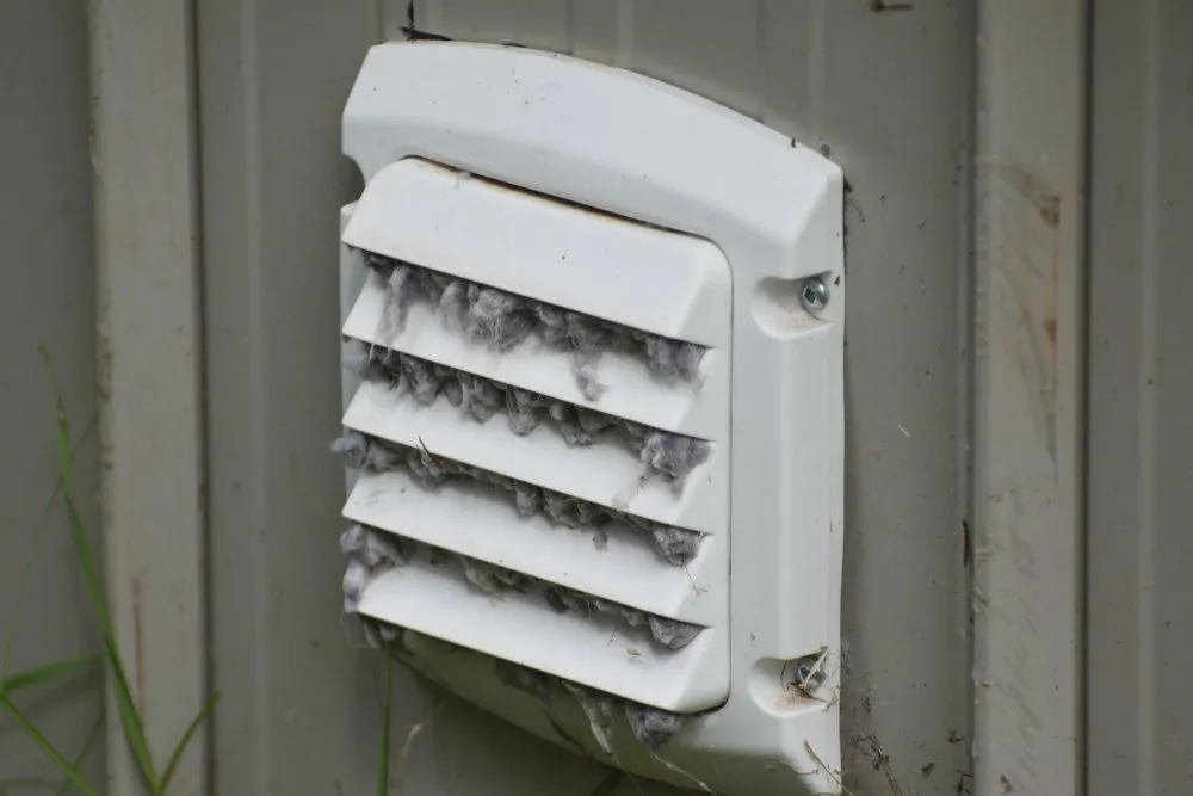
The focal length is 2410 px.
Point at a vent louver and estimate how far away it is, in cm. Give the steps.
Pixel: (543, 436)
Opposite edges: (433, 164), (643, 703)
Size in the image = sqrt((643 - 433)^2 + (703 - 164)^2) = 578 px
Physical size: about 19.1 cm
Distance from the camera = focal length * physical size / size in the image = 2410 * 19.1 / 578 = 79.6 cm
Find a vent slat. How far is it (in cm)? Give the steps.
Pixel: (544, 251)
Opposite edges: (362, 197), (727, 301)
Size in the image = sqrt((727 - 362)^2 + (301 - 197)^2) = 380 px
Physical size: about 12.4 cm
Distance from the camera = focal length * physical size / size in the image = 2410 * 12.4 / 380 = 78.6 cm
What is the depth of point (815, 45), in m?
0.79
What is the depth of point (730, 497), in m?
0.78
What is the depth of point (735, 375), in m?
0.78
